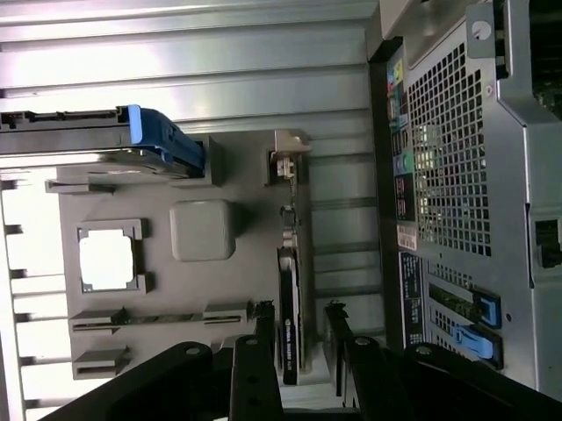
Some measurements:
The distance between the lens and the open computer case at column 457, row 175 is 195mm.
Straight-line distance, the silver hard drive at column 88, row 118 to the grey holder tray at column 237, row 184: 158mm.
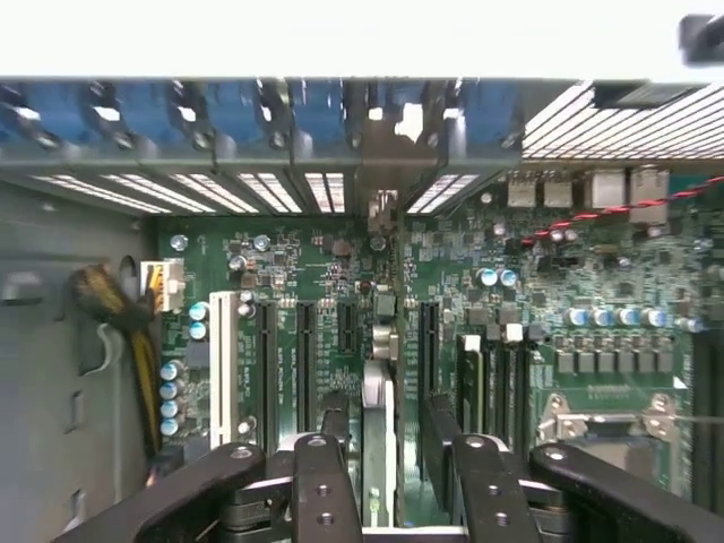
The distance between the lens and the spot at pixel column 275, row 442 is 223mm.
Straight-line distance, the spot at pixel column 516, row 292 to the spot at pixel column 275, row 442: 144mm.
